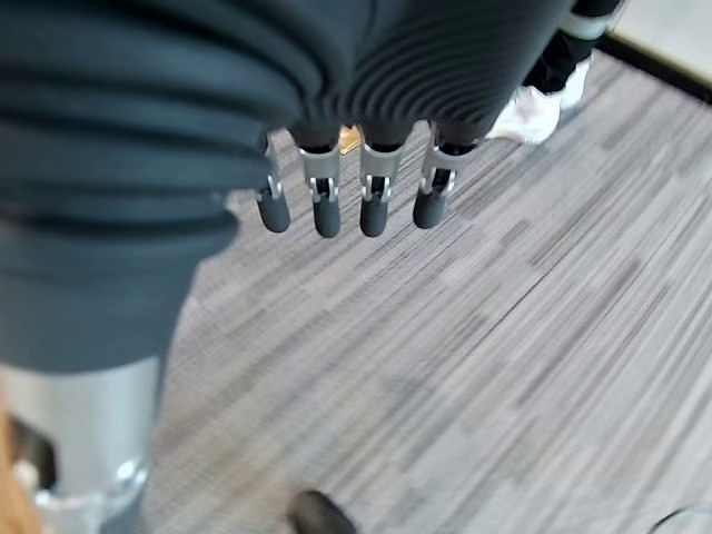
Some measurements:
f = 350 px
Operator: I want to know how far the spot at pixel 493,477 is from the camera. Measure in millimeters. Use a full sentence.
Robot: The spot at pixel 493,477 is at a depth of 556 millimeters.
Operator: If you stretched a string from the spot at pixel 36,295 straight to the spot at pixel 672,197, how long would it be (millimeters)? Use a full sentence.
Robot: The estimated distance from the spot at pixel 672,197 to the spot at pixel 36,295 is 1033 millimeters.
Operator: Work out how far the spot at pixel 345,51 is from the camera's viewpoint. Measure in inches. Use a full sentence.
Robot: From the viewpoint of this photo, the spot at pixel 345,51 is 2.6 inches away.
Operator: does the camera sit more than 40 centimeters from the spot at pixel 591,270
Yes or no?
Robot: yes
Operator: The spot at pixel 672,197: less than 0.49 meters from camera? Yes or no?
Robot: no
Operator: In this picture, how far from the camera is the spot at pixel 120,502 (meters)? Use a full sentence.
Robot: The spot at pixel 120,502 is at a depth of 0.081 meters.
